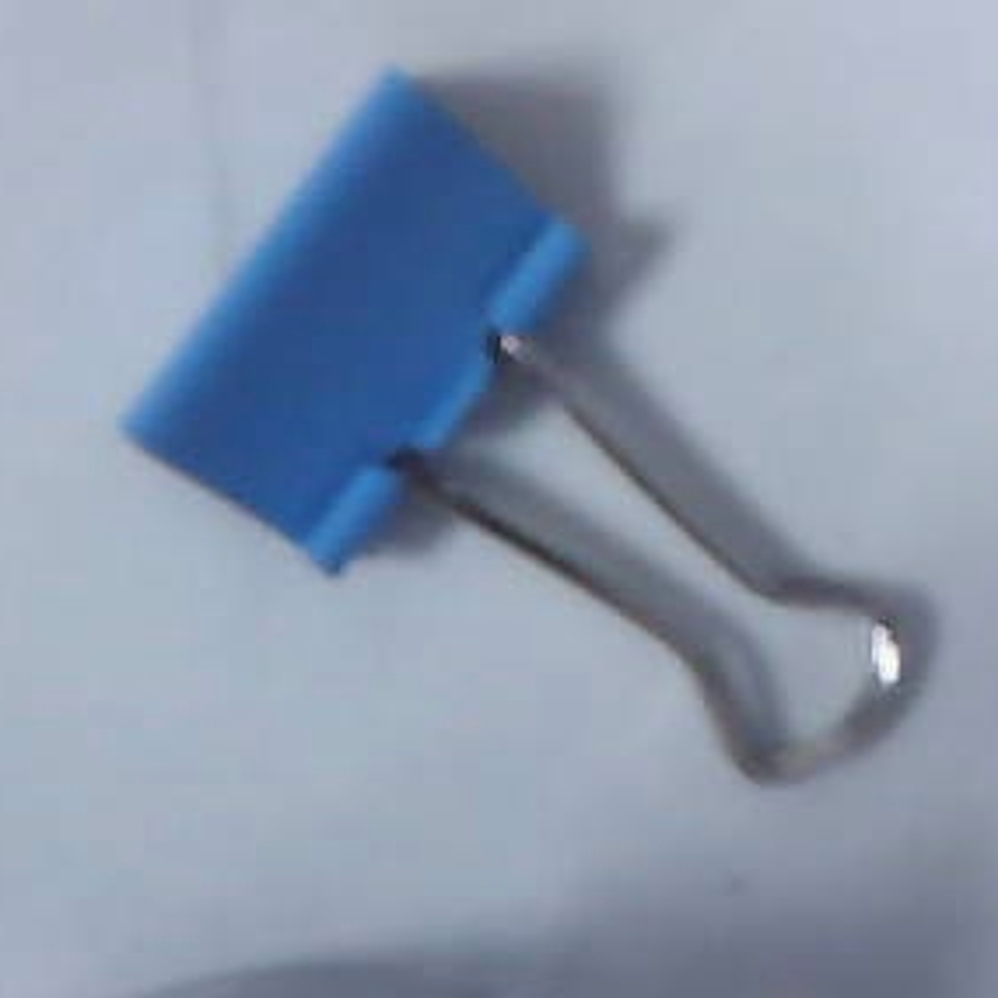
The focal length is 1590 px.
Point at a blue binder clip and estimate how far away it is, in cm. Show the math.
Position in the image: (407, 271)
Edges: (257, 249), (887, 721)
Apparent size = √((887 - 257)² + (721 - 249)²) = 787 px
True size ≈ 3.8 cm
Distance = focal length · true size / apparent size = 1590 · 3.8 / 787 = 7.7 cm
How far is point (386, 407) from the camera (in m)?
0.073
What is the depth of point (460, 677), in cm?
8.2
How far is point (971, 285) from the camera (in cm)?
7.7
